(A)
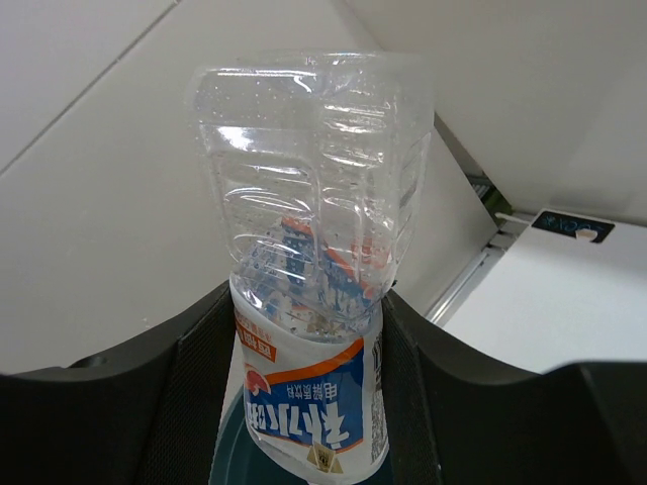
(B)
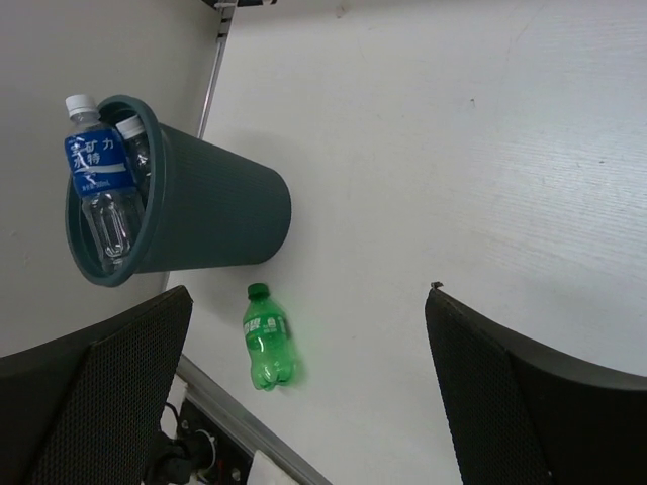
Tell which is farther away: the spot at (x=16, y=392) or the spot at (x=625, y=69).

The spot at (x=625, y=69).

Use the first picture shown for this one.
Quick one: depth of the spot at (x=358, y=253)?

13.6 centimetres.

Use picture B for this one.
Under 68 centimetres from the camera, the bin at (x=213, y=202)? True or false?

True.

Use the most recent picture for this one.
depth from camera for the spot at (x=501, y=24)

44.4 centimetres.

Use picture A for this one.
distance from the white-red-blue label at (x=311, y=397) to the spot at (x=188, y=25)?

45.7 centimetres.

